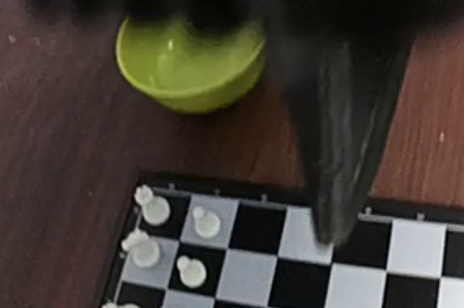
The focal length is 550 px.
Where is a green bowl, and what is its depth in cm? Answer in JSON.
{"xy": [195, 72], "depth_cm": 40.3}
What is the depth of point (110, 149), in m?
0.395
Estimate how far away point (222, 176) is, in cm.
37.3
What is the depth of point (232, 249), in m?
0.331
